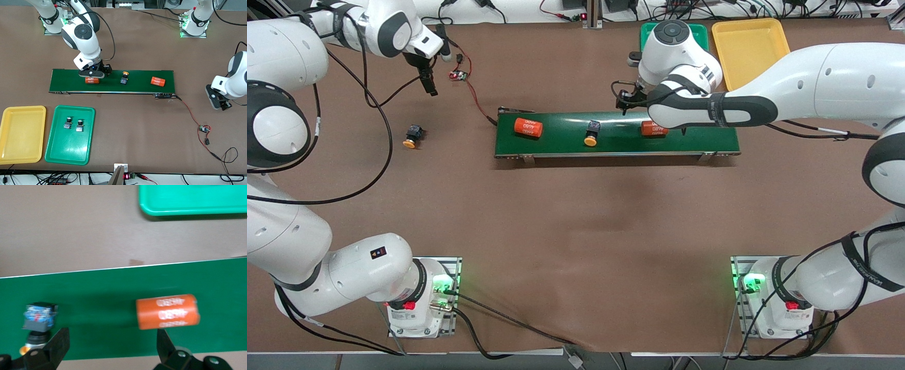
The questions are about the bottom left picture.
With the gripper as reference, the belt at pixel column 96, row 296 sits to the left.
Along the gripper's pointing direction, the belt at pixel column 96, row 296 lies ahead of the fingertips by 82 mm.
